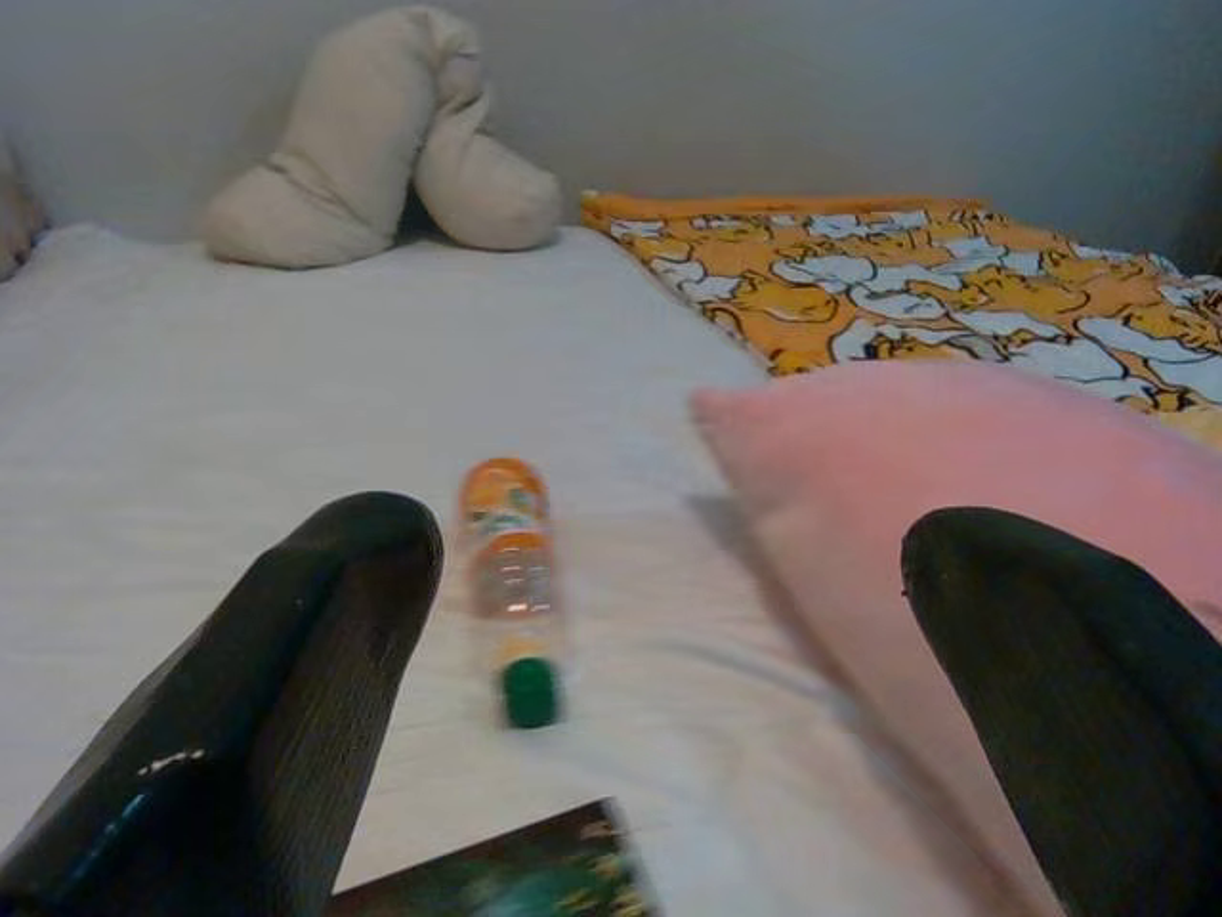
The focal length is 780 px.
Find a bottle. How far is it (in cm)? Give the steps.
Pixel: (505, 574)
Edge pixels: (472, 597), (552, 589)
Size in pixels = √((552 - 472)² + (597 - 589)²) = 80 px
True size ≈ 4.6 cm
Depth = focal length × true size / size in pixels = 780 × 4.6 / 80 = 44.8 cm
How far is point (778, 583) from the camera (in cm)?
45.7
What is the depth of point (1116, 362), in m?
0.77
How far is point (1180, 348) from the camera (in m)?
0.80
